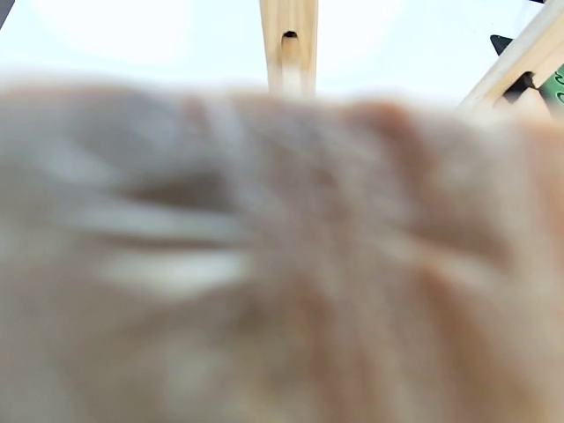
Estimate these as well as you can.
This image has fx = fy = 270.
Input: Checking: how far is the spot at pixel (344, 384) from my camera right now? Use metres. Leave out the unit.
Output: 0.104
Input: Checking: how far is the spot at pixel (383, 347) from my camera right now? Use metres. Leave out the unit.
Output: 0.111
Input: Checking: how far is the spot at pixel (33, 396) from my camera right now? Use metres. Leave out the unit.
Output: 0.092
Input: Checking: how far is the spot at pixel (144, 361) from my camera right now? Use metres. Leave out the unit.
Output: 0.106
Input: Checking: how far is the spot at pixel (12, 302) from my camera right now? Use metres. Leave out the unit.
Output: 0.109
